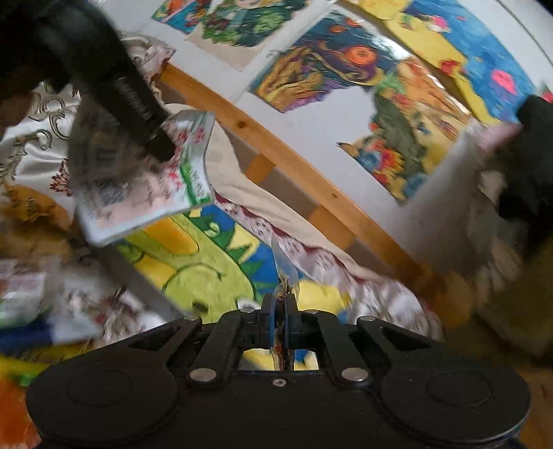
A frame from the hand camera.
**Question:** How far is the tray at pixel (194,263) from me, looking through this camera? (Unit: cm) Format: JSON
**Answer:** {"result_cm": 33.4}

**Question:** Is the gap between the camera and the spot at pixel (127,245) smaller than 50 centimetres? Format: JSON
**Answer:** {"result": true}

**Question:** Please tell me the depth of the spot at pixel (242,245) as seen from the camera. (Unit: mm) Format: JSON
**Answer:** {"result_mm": 437}

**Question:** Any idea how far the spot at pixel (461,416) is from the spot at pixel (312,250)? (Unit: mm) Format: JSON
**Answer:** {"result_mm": 473}

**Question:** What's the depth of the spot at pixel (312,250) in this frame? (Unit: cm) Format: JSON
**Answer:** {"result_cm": 50.6}

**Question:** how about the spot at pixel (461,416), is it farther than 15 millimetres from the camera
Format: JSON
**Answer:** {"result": true}

